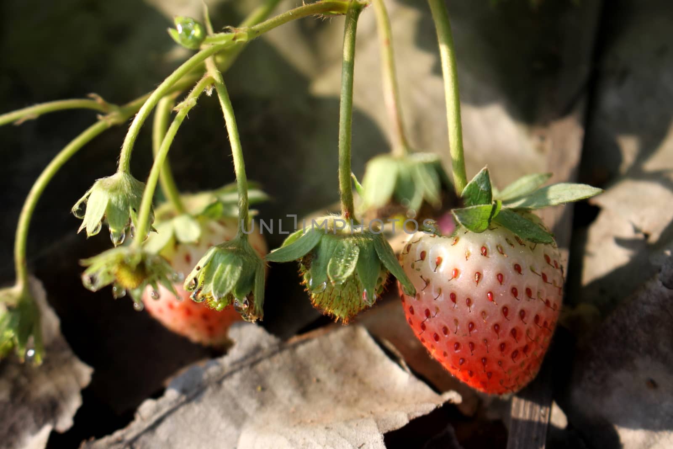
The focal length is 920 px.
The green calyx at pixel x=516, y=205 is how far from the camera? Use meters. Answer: approximately 0.17 m
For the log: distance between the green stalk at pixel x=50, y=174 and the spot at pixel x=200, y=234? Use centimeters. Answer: approximately 3 cm
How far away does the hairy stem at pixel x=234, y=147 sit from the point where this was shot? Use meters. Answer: approximately 0.16 m
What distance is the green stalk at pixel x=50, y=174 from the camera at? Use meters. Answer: approximately 0.19 m
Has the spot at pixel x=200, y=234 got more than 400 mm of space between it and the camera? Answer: no
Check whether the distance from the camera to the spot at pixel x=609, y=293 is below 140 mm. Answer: no
